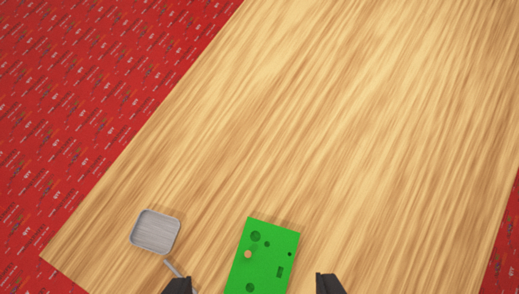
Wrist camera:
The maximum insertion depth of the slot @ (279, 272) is 0.6 cm.
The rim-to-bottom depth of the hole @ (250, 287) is 0.6 cm.
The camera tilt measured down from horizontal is 69°.
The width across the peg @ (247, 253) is 1.0 cm.
